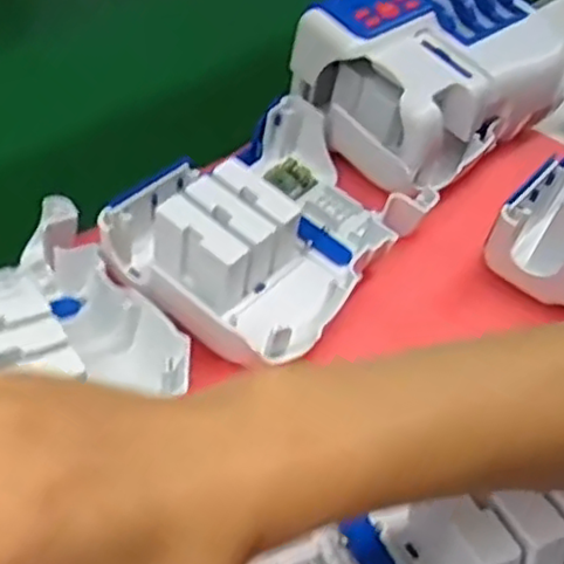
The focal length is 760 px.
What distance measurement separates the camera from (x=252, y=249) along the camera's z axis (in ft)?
1.43

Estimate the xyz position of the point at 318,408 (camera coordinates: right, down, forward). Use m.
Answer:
(0.010, 0.034, 0.203)

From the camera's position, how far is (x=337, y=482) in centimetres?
19.4

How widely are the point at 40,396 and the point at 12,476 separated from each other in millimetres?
29

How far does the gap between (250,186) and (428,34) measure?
190 millimetres

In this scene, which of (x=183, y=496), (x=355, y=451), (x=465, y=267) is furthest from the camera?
(x=465, y=267)

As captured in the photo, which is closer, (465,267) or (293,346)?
(293,346)

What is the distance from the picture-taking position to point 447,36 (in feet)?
1.79

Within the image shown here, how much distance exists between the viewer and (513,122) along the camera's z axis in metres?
0.56

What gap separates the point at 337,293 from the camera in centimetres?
44.5

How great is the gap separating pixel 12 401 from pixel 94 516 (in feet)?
0.11

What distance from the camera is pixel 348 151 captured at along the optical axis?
0.56 m

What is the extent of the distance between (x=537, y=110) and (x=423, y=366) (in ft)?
1.28

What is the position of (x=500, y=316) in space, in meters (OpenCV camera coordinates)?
(0.136, 0.022, 0.470)

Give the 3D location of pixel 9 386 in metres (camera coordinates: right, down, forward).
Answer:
(-0.062, 0.024, 0.173)

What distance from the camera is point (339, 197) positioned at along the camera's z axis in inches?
20.74

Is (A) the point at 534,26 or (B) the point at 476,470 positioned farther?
(A) the point at 534,26

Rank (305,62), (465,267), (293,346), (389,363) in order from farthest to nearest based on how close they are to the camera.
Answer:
(305,62) → (465,267) → (293,346) → (389,363)

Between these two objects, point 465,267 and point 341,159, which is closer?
point 465,267

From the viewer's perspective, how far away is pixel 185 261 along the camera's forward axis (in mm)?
456

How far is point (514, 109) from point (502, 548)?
0.35 m

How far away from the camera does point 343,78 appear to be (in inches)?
21.88

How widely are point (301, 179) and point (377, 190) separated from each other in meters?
0.06
